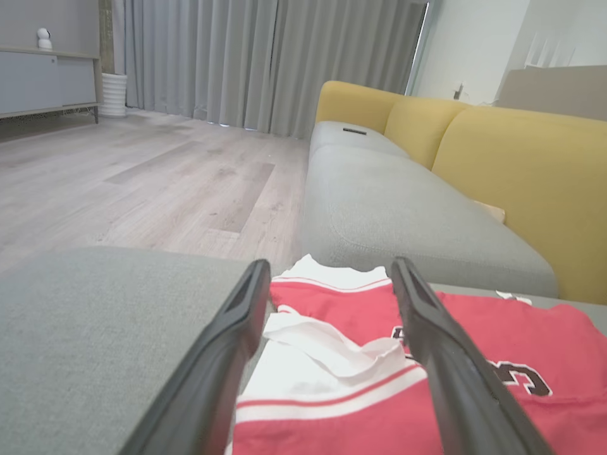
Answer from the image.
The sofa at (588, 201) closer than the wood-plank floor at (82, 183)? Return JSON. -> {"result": true}
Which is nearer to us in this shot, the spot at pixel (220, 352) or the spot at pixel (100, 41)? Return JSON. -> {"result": "spot at pixel (220, 352)"}
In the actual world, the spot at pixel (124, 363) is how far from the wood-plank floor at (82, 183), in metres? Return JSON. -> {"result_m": 1.54}
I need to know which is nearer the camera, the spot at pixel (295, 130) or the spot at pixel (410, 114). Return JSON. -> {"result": "spot at pixel (410, 114)"}
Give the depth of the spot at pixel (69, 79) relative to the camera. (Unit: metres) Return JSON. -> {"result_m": 2.20}
